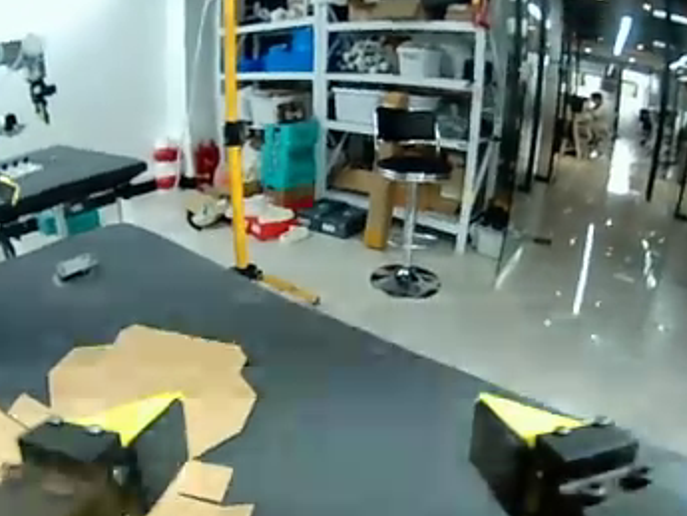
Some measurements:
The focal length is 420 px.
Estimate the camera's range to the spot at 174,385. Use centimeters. 43.8 centimeters
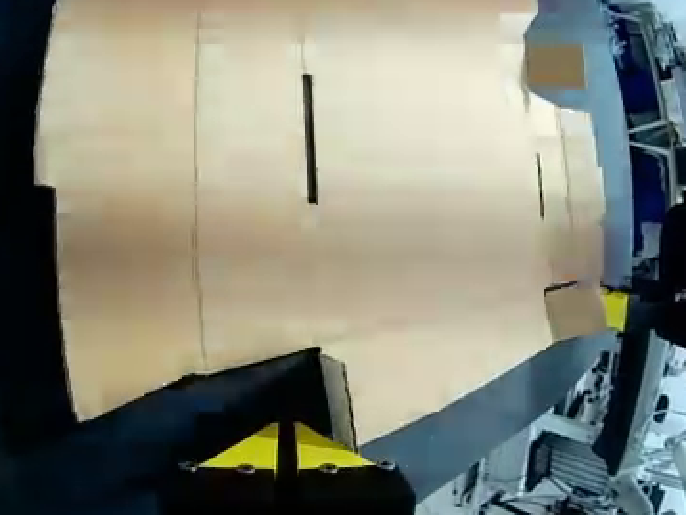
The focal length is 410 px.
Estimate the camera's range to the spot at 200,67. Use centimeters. 9.9 centimeters
